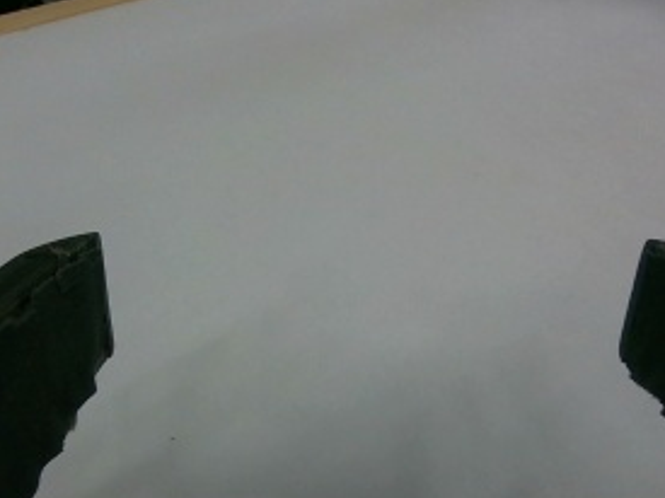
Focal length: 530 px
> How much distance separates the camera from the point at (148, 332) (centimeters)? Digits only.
17.3
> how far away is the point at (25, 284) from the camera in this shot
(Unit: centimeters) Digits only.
7.2
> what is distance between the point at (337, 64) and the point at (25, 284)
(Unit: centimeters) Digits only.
26.1
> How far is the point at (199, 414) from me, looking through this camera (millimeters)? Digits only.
153
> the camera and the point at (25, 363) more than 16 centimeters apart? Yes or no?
no
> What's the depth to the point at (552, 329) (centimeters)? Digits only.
17.4
